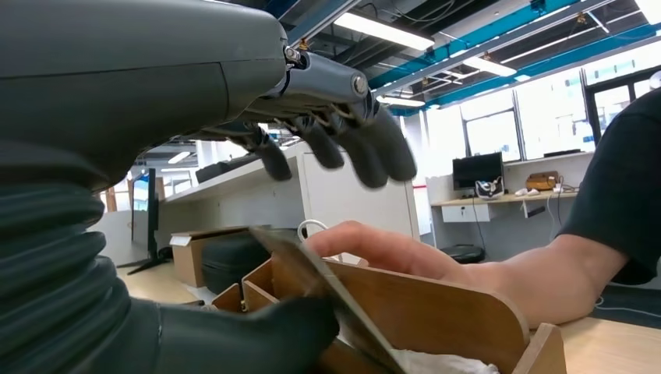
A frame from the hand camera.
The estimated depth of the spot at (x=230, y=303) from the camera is 0.234 meters.
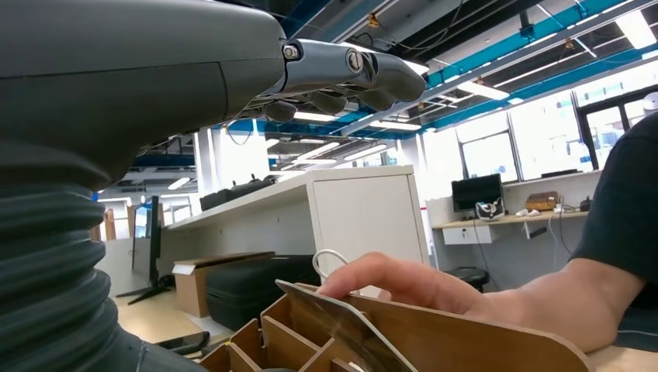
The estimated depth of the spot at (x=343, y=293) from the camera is 0.185 meters.
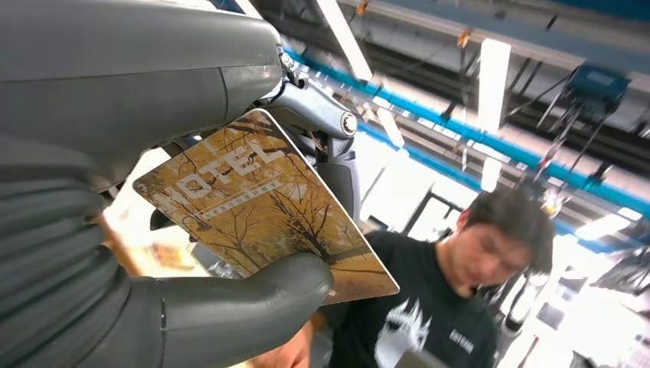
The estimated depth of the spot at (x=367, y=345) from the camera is 0.789 meters.
